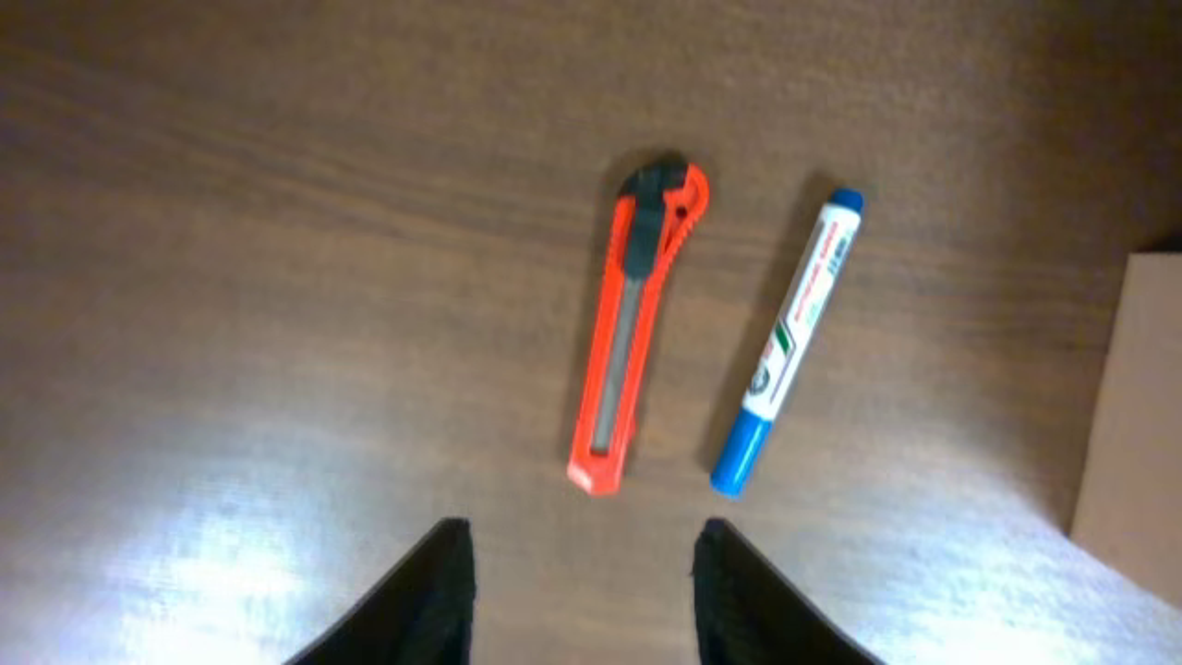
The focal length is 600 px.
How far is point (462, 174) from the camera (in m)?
0.260
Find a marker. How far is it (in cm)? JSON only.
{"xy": [839, 220], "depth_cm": 24.3}
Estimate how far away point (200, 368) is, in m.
0.275
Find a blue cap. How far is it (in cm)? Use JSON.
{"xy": [748, 433], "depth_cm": 25.7}
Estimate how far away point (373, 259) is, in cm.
26.6
